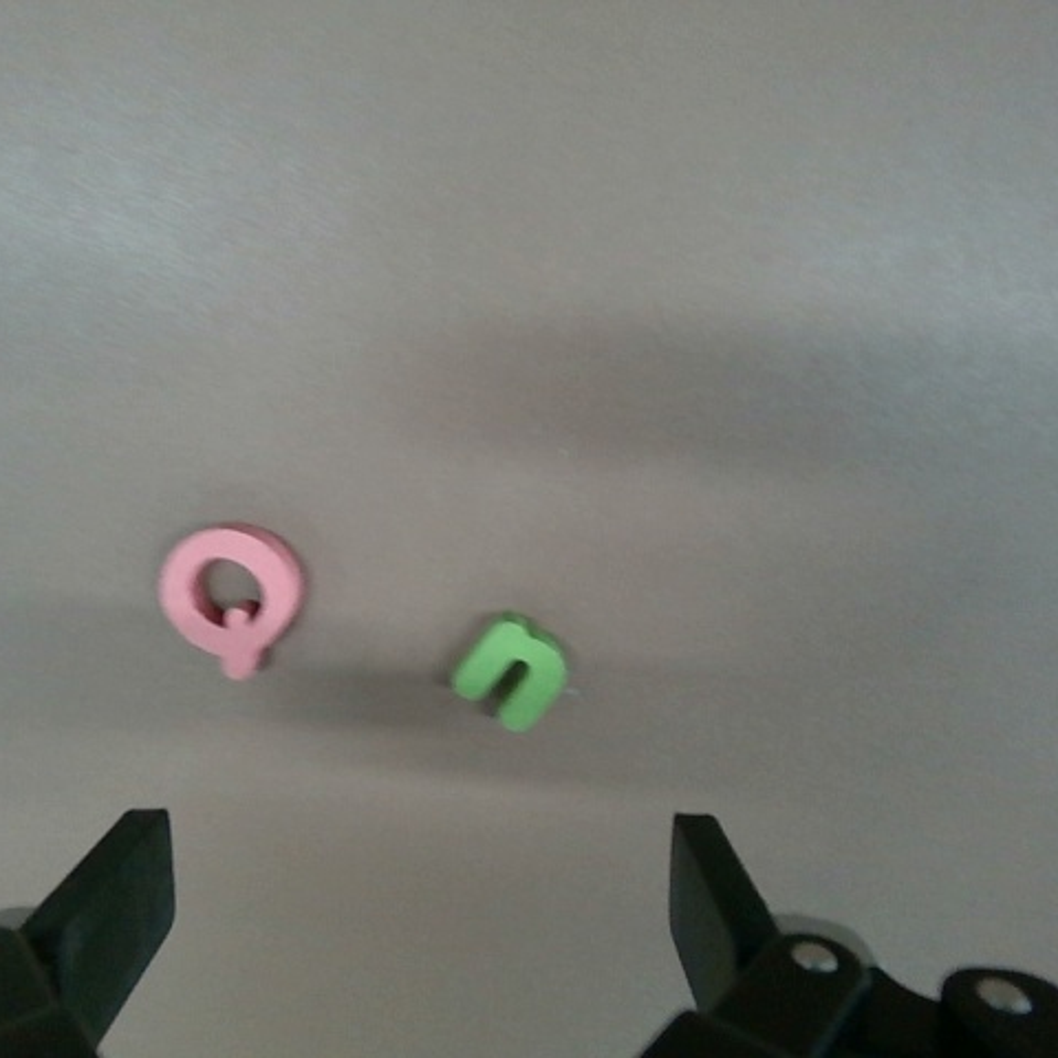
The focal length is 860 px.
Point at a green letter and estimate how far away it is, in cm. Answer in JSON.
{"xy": [538, 668], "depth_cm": 21.5}
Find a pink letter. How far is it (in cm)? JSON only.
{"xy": [232, 594], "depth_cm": 21.8}
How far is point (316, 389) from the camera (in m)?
0.205
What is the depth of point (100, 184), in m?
0.192
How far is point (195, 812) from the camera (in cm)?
23.5
